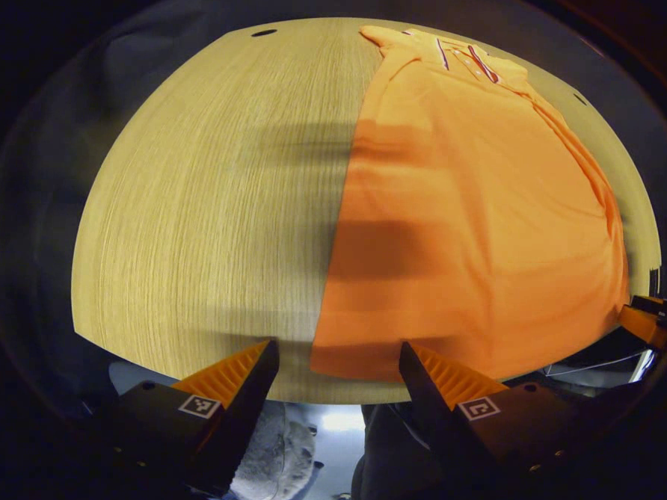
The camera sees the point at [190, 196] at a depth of 165 millimeters.
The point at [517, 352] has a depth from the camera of 129 millimeters.
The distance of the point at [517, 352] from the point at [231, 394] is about 197 millimeters.
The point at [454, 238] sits 153 millimeters from the camera.
